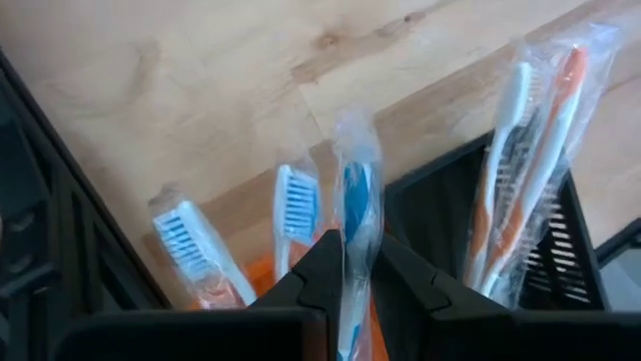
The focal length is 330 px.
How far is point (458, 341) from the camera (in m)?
0.049
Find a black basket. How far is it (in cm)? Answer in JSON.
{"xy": [431, 197], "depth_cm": 22.5}
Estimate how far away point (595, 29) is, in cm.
24.7
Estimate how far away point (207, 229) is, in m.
0.123
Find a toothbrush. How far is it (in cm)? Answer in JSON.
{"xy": [571, 78], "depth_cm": 14.6}
